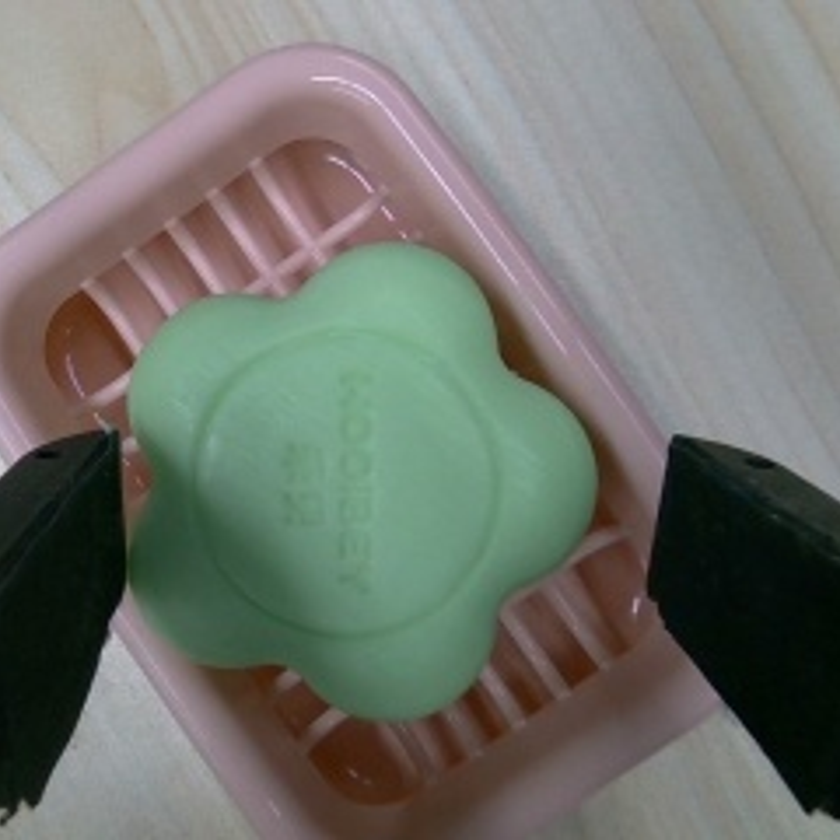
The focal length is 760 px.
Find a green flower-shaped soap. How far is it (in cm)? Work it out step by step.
Pixel: (372, 470)
Endpoints: (200, 659), (476, 292)
Size in pixels = √((476 - 200)² + (659 - 292)²) = 459 px
True size ≈ 6.0 cm
Distance from the camera = focal length · true size / size in pixels = 760 · 6.0 / 459 = 9.9 cm
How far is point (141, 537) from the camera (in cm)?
9.0
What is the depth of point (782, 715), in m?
0.072
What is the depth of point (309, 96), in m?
0.117
